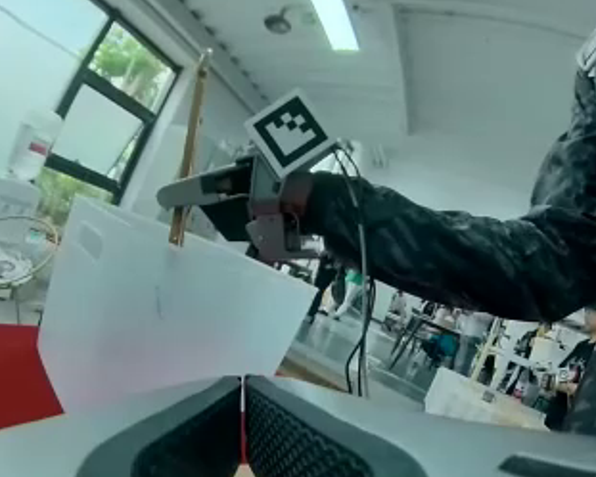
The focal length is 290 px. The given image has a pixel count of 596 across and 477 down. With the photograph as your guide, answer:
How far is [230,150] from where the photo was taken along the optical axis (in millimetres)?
3045

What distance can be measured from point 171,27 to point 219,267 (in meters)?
3.171

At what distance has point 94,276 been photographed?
0.240 meters

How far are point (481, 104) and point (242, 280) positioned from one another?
10.070 ft

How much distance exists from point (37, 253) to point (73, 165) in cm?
103.3

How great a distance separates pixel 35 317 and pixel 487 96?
13.116ft

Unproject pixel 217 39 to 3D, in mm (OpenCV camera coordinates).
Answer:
(-811, -2193, 2722)

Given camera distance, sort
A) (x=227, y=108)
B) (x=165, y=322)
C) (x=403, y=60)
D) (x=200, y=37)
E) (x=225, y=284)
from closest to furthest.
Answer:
(x=165, y=322)
(x=225, y=284)
(x=403, y=60)
(x=200, y=37)
(x=227, y=108)

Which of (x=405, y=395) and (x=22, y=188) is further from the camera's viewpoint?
(x=405, y=395)

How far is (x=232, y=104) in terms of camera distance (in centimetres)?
344.6

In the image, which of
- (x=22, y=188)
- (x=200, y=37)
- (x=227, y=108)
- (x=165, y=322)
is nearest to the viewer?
(x=165, y=322)

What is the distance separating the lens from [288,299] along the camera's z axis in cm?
43.0

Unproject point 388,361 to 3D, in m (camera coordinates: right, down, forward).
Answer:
(1.256, 1.660, 3.839)

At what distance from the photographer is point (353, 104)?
328.4 centimetres

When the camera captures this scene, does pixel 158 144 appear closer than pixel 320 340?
Yes

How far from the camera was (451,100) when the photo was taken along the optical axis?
2.572 m

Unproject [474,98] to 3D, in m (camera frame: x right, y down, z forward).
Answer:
(1.667, -1.263, 2.421)

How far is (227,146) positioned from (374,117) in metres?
1.713

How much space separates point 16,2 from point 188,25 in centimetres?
162.5

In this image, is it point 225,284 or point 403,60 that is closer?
point 225,284

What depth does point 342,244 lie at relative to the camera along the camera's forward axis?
1.024ft

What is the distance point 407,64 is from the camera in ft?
7.659

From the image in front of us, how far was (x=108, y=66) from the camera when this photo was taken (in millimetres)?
2199
